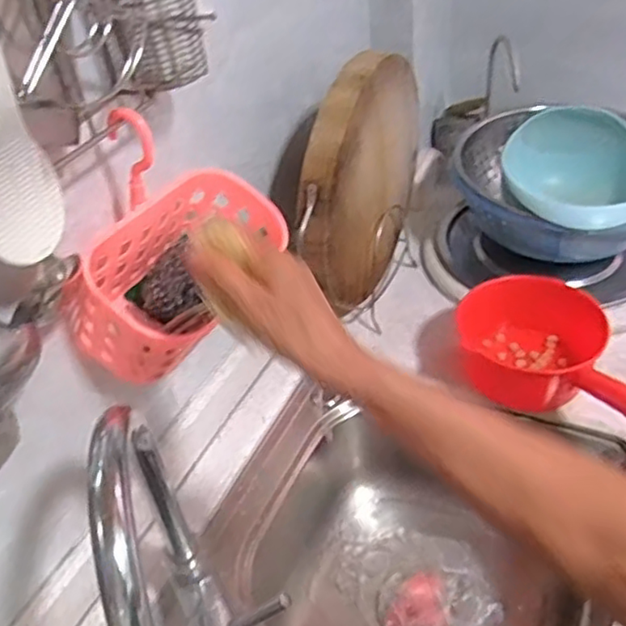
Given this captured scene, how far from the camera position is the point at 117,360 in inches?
21.08

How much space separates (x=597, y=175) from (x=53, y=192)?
797 millimetres

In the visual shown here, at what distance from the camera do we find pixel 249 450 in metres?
0.771

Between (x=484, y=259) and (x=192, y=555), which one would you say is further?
(x=484, y=259)

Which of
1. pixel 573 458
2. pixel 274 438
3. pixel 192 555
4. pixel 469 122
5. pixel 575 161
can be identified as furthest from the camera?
pixel 469 122

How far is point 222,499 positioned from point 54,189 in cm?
42.2

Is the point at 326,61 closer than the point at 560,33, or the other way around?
the point at 326,61

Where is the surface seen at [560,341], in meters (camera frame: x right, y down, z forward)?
(0.311, 0.036, 0.813)

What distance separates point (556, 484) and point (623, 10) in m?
0.972

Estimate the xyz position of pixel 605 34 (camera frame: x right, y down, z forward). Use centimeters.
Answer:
(49.2, -46.9, 109.1)

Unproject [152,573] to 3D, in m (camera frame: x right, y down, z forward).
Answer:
(-0.164, 0.266, 0.661)

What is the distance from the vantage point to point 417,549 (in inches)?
33.13

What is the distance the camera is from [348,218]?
77.4cm

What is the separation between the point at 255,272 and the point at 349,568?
0.574m

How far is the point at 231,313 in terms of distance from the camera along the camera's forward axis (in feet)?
1.322

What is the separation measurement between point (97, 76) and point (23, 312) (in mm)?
204

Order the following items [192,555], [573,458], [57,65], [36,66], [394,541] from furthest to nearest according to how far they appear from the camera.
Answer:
[394,541] → [192,555] → [57,65] → [36,66] → [573,458]

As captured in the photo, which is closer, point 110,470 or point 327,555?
point 110,470

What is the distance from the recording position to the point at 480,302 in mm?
777

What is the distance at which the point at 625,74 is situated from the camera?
1.099 meters

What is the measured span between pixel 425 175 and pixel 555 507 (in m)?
0.893

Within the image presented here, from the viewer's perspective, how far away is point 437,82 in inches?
47.76

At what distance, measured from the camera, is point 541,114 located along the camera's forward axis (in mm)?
978
